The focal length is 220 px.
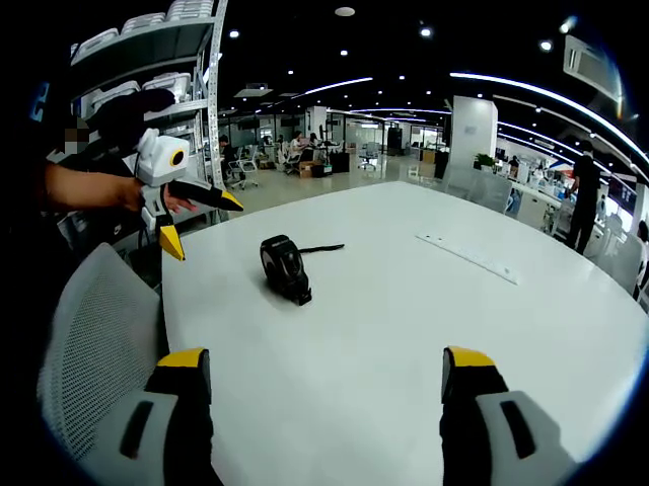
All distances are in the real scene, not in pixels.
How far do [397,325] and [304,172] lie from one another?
16.332 feet

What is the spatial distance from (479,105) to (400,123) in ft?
8.322

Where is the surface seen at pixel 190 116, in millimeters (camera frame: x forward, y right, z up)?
(993, -917, 884)

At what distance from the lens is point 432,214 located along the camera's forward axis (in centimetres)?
67.2

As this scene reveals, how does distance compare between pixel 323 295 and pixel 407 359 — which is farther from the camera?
pixel 323 295

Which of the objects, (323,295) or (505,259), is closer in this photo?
(323,295)

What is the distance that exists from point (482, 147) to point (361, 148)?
3348mm

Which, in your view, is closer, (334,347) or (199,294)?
(334,347)

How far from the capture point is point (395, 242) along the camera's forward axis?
49.1 centimetres

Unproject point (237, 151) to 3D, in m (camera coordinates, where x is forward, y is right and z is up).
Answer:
(4.486, -2.205, 2.403)

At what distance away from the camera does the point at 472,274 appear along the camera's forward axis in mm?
373

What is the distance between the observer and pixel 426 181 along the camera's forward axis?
4.662 m

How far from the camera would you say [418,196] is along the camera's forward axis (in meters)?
0.853

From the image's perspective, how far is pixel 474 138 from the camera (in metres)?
4.062

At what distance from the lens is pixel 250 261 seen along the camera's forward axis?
1.380 feet

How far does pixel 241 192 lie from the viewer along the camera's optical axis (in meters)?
3.887

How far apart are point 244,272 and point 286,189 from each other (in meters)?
3.748

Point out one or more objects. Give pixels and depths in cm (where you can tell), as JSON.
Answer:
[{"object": "grey mesh chair", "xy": [92, 335]}, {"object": "tape measure", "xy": [285, 267], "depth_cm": 30.5}]
